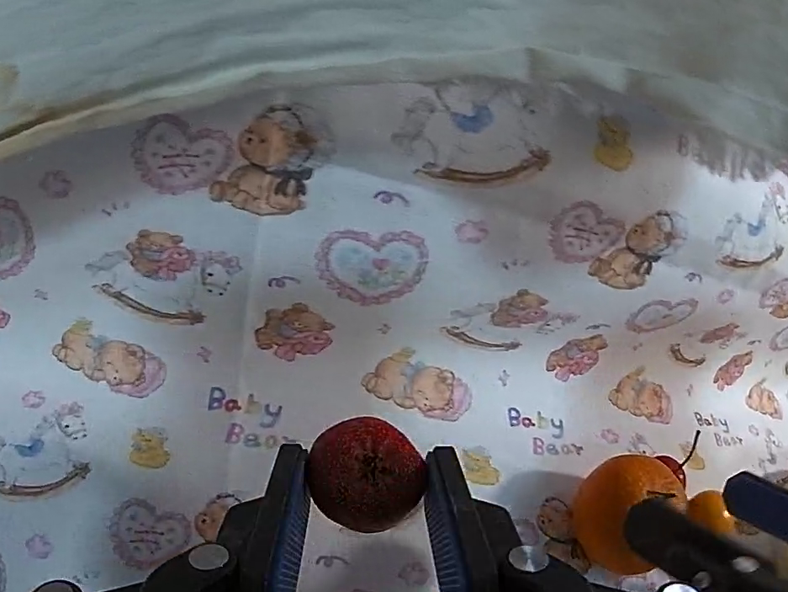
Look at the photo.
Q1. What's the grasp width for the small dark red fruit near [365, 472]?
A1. Somewhere near 27 millimeters.

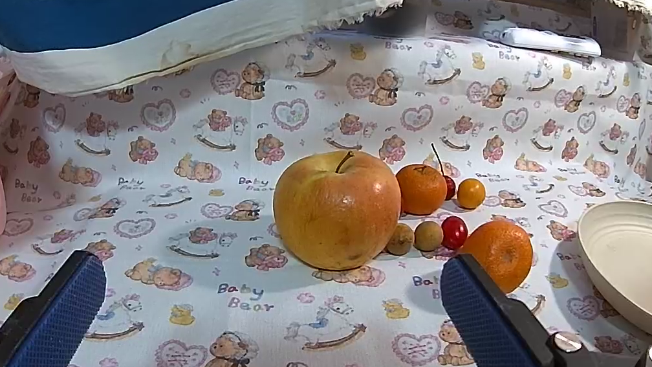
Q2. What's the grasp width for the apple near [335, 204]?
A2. Somewhere near 87 millimeters.

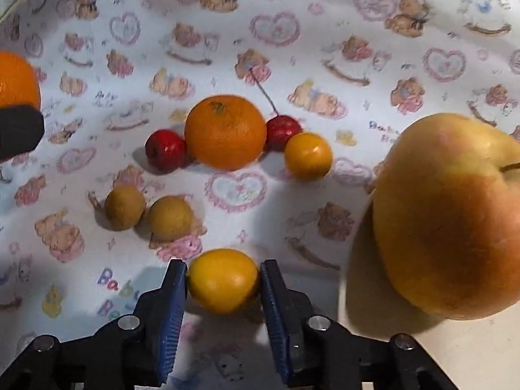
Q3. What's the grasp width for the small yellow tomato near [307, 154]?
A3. Somewhere near 28 millimeters.

